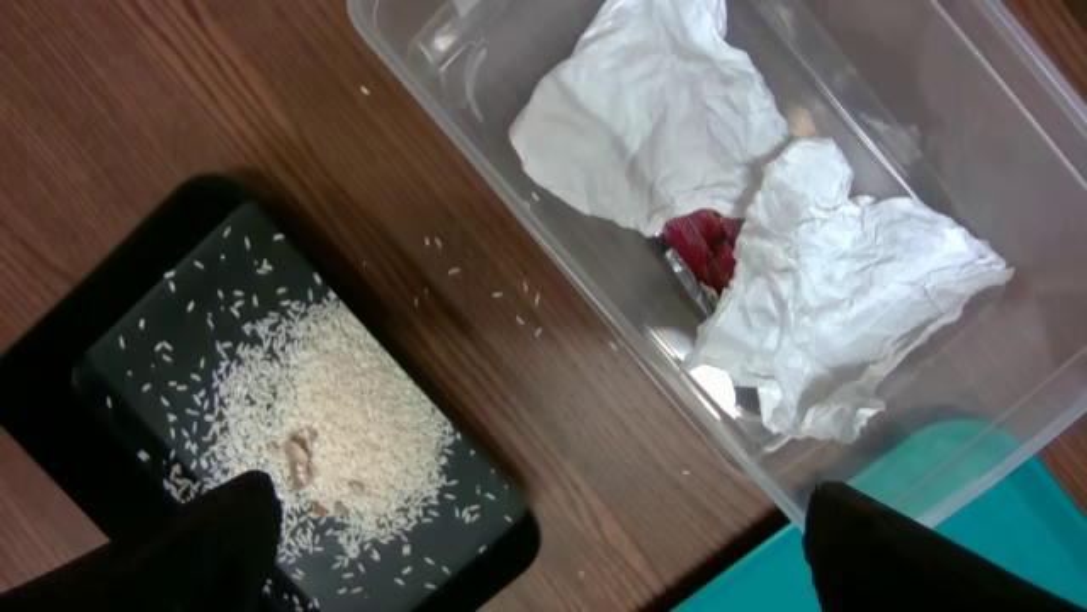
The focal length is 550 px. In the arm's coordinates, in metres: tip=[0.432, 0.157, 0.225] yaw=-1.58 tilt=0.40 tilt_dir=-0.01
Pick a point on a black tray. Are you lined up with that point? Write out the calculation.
Black tray: pixel (80, 415)
Spot straight below the gripper: (543, 341)
Gap right in the image ≈ -0.279 m
Gap up in the image ≈ -0.049 m
Image right, in the arm's axes = (cos(yaw), sin(yaw)) = (cos(-1.58), sin(-1.58)) = (-0.009, -1.000)
Image up, in the arm's axes = (-sin(yaw), cos(yaw)) = (1.000, -0.009)
Move = gap right × image right + gap up × image up = -0.279 × (-0.009, -1.000) + (-0.049) × (1.000, -0.009) = (-0.046, 0.279) m
Goal = tip + move = (0.432, 0.157) + (-0.046, 0.279) = (0.386, 0.436) m
Distance to move = √((-0.046)² + 0.279²) = 0.283 m
Lined up (within 0.02 m)? 0.283 ≥ 0.02, so no
